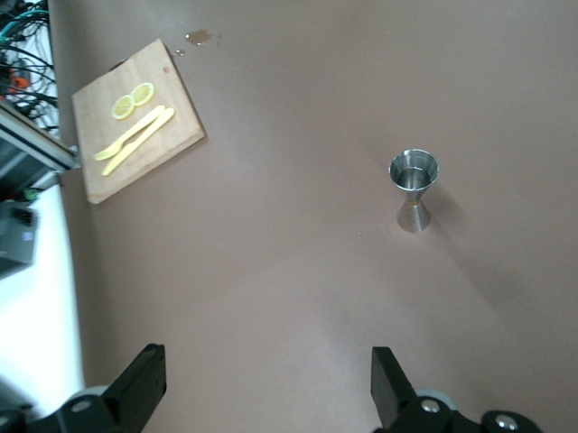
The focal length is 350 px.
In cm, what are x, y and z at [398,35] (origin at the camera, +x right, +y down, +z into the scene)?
(17.7, -30.9, 58.0)

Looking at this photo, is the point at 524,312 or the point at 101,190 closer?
the point at 524,312

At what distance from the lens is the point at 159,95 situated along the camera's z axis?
2.244ft

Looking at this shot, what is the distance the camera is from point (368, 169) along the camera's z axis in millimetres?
490

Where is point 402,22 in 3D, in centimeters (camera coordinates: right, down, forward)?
(18.7, -33.8, 59.0)

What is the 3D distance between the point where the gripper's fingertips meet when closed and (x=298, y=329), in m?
0.270

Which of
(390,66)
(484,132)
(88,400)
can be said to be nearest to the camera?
(88,400)

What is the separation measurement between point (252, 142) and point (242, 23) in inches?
12.87

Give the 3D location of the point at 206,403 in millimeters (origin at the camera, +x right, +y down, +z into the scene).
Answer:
(-104, 222, 420)

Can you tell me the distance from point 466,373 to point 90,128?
0.770 meters

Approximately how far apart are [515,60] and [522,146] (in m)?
0.146

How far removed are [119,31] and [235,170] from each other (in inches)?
24.39

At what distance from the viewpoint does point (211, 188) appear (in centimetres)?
56.3

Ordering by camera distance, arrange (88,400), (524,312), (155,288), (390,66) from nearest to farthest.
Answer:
(88,400) → (524,312) → (155,288) → (390,66)

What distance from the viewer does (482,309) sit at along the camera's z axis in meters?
0.372

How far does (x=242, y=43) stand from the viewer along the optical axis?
70.1 cm

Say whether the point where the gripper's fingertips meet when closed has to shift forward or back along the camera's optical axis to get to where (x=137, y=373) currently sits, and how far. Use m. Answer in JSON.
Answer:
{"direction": "back", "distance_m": 0.040}

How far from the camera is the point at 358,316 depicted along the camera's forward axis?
16.12 inches

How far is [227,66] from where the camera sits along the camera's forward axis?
0.685 metres

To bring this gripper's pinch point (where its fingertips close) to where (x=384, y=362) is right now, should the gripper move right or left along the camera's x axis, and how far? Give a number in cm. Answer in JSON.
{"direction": "right", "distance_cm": 4.5}

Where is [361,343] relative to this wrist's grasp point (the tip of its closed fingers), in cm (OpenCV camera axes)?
(8.9, 7.7, 23.1)

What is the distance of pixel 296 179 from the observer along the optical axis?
0.520 metres

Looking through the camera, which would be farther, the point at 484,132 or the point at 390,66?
the point at 390,66

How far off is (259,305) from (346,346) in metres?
0.122

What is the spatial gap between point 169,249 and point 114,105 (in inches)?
14.92

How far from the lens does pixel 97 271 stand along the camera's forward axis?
0.563 m
